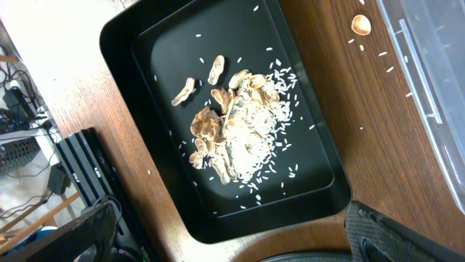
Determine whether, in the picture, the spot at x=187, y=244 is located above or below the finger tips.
The spot at x=187, y=244 appears below the finger tips in the picture.
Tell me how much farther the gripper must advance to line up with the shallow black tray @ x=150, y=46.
The remaining forward travel before the fingers are even with the shallow black tray is 22.3 centimetres.
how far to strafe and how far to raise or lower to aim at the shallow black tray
Aligning the claw with the shallow black tray in the tool frame takes 9.7 centimetres to the left and 4.0 centimetres up.
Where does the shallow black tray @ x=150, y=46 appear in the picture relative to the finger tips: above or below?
In the picture, the shallow black tray @ x=150, y=46 is above the finger tips.
